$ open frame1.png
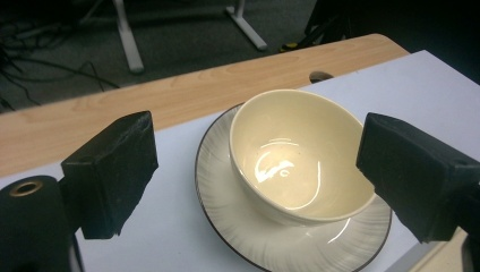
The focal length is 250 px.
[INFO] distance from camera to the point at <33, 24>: 138.1 centimeters
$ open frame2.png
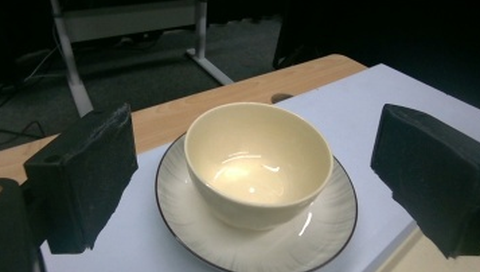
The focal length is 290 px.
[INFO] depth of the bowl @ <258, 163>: 30.4 centimeters
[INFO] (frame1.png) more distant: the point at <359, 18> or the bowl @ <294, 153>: The point at <359, 18>
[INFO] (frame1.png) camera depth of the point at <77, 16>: 148.9 centimeters
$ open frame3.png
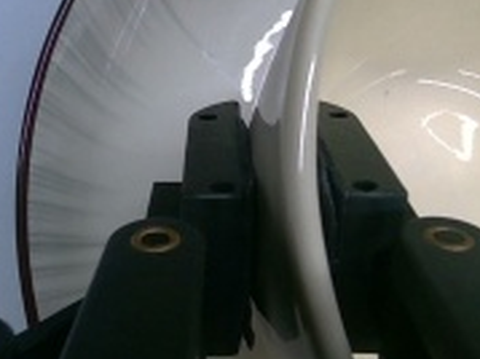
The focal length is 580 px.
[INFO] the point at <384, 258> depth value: 8.0 centimeters
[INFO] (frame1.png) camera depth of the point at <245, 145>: 23.4 centimeters
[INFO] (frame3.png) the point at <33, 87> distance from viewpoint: 9.3 centimeters
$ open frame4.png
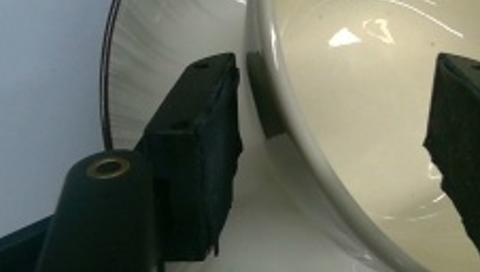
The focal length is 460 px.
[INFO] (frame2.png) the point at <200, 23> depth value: 166.1 centimeters
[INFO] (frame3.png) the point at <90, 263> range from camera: 10.3 centimeters
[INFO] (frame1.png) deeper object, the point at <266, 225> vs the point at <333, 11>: The point at <333, 11>
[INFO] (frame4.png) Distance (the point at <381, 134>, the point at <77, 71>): 10.0 centimeters
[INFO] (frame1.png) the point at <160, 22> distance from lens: 159.2 centimeters
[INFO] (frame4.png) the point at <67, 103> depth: 13.8 centimeters
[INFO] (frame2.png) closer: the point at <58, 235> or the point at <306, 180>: The point at <58, 235>
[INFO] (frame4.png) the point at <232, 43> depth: 14.7 centimeters
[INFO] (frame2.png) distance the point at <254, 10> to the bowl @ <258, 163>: 238.6 centimeters
